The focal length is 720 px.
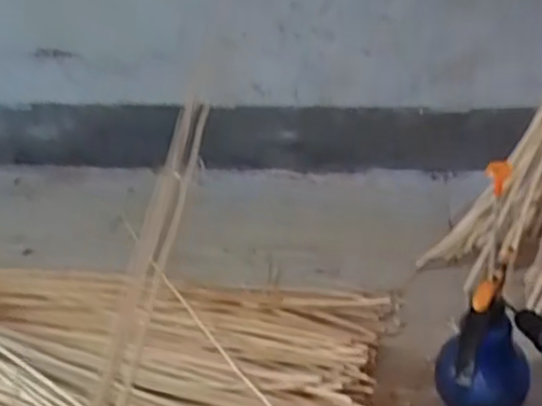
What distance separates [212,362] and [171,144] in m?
0.606

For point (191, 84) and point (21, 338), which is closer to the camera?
point (21, 338)

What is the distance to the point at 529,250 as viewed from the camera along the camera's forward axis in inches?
52.55

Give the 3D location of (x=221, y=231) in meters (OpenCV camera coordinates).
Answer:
(-0.094, 0.054, 1.409)

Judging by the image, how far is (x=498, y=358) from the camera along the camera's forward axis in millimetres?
983

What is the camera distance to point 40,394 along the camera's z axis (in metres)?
1.082

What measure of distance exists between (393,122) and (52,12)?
0.750m

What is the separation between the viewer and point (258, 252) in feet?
4.599

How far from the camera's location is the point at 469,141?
1.564 m

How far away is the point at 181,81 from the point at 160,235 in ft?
1.081

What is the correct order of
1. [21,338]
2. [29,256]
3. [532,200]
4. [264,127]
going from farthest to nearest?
1. [264,127]
2. [29,256]
3. [532,200]
4. [21,338]

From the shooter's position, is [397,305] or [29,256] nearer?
[397,305]

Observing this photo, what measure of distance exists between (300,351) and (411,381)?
19.4 cm

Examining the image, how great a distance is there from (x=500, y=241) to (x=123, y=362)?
0.727m

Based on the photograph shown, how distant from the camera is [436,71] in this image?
1.528 meters

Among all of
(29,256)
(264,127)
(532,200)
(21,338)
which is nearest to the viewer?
(21,338)

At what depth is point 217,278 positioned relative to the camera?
1.389 m

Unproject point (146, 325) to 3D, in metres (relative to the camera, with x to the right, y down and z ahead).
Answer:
(-0.205, 0.203, 1.219)

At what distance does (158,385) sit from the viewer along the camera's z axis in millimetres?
1101

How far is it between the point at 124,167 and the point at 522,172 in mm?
864

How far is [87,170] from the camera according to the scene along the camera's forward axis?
164.0 cm

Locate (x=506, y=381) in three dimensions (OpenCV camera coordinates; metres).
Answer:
(0.334, 0.254, 0.999)

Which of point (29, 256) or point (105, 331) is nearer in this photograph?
point (105, 331)
